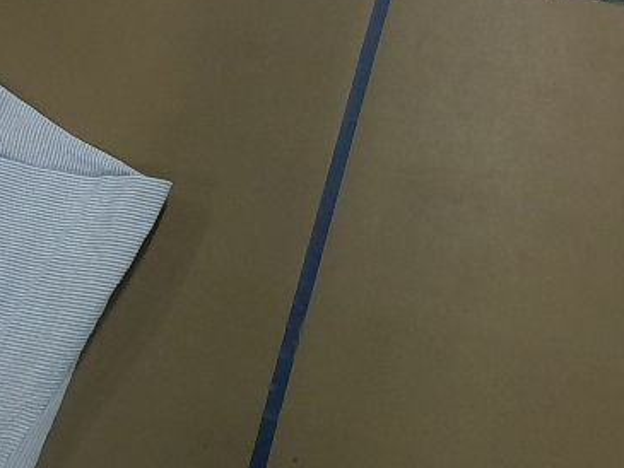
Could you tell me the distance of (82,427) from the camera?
18.73 inches

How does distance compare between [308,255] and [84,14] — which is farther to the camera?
[84,14]

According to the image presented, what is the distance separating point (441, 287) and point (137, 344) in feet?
0.633

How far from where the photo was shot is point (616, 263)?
19.60 inches

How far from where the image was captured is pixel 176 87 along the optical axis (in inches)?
21.02

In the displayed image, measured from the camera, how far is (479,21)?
21.36 inches

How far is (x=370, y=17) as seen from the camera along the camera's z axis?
545 millimetres

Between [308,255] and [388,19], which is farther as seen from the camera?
[388,19]

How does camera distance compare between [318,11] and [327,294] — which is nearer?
[327,294]

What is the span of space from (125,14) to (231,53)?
81 millimetres

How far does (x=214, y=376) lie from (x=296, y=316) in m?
0.062

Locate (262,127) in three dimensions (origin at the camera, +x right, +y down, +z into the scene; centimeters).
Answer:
(-3.3, -7.1, 52.5)

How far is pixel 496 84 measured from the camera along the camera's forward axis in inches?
20.88

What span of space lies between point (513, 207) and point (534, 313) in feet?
0.226

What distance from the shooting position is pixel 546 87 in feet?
1.736

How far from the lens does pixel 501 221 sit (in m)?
0.506

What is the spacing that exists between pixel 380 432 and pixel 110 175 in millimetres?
239

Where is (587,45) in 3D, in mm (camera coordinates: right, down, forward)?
(185, -127, 537)

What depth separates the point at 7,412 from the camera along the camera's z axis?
0.465 m

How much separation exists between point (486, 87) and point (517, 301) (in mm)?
145

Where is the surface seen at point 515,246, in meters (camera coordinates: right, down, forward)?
(0.128, 0.008, 0.501)
